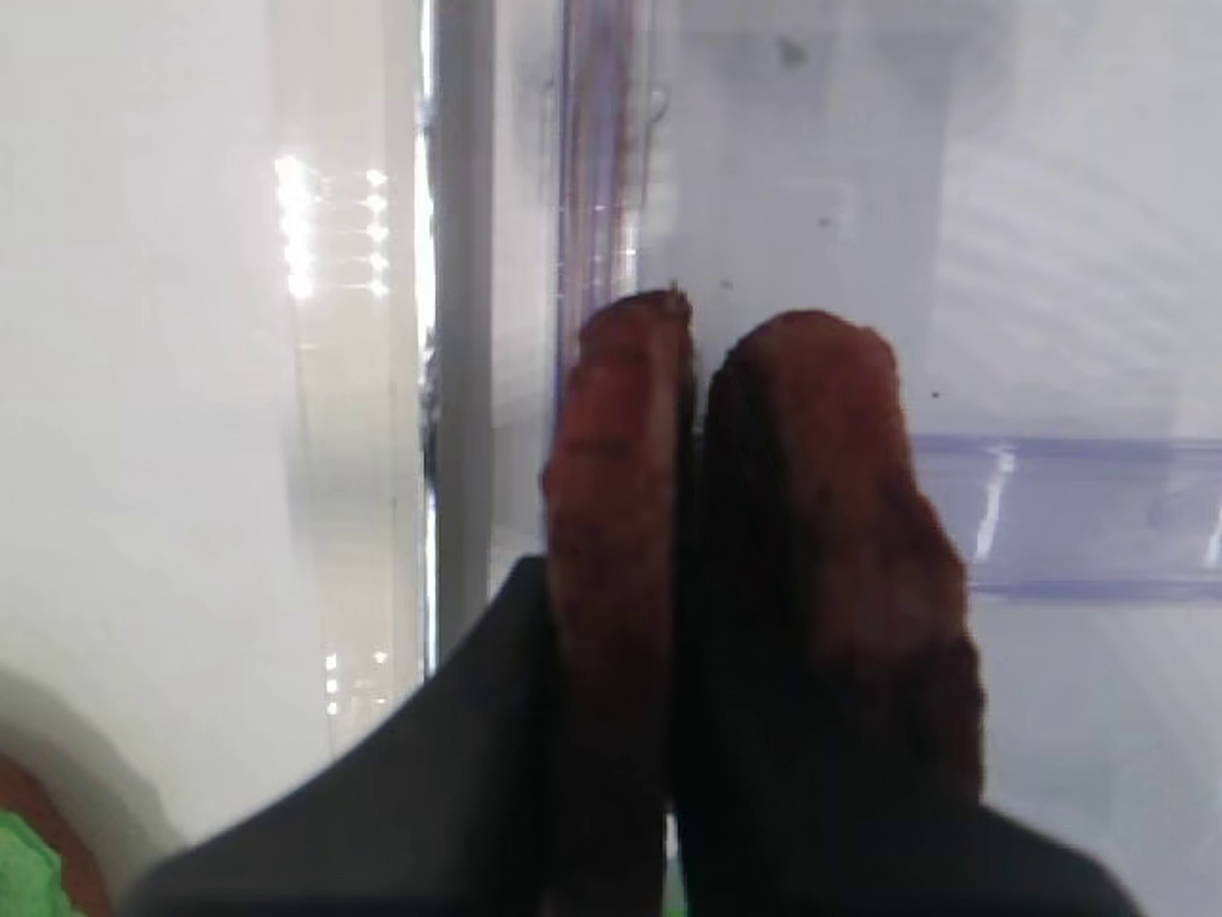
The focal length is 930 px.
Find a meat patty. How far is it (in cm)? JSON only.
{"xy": [613, 472], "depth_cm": 9.4}
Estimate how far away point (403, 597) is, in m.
0.18
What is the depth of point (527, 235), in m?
0.17
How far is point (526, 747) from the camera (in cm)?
7.9
